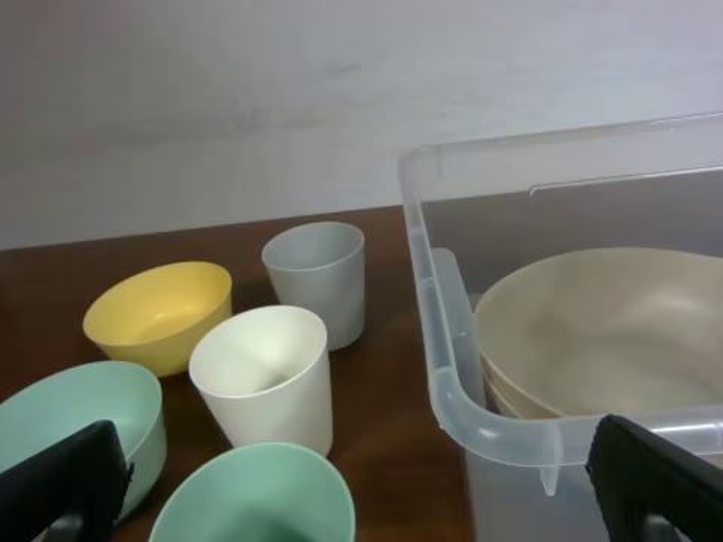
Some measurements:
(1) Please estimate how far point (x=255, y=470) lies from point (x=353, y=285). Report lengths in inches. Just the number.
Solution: 6.9
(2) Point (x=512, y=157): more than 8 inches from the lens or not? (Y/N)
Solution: Y
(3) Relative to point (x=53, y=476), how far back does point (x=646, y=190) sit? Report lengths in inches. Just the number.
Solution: 11.0
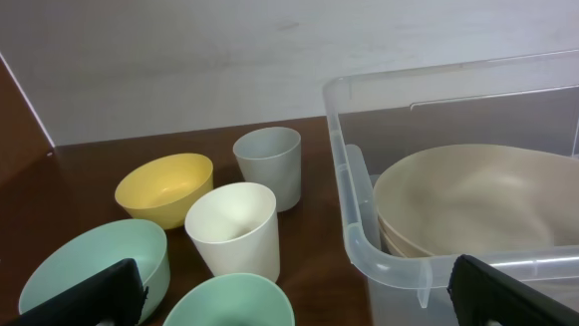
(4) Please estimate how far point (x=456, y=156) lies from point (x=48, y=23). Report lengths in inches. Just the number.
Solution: 26.7
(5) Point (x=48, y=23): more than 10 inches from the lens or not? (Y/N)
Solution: Y
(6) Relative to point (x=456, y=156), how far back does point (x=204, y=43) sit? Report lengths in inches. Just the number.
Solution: 8.9
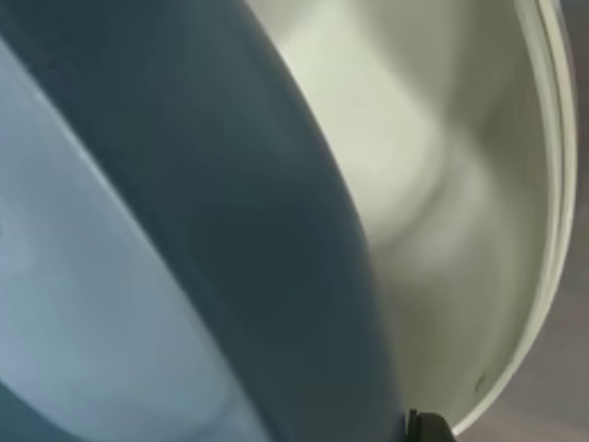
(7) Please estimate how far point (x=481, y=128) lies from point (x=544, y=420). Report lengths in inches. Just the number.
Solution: 4.0
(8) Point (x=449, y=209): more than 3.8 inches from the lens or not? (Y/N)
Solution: Y
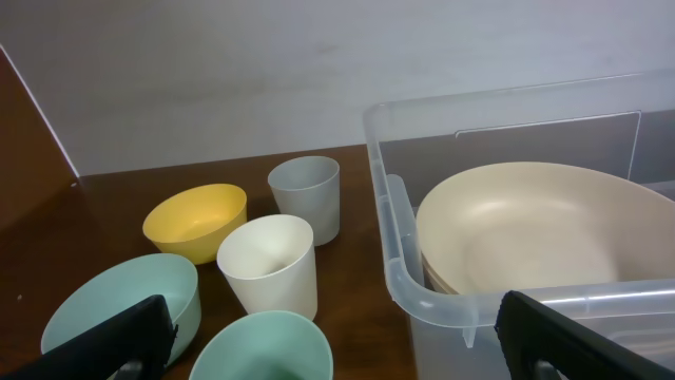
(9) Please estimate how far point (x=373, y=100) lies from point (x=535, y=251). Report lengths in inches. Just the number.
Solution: 14.6
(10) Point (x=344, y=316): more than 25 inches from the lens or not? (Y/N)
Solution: N
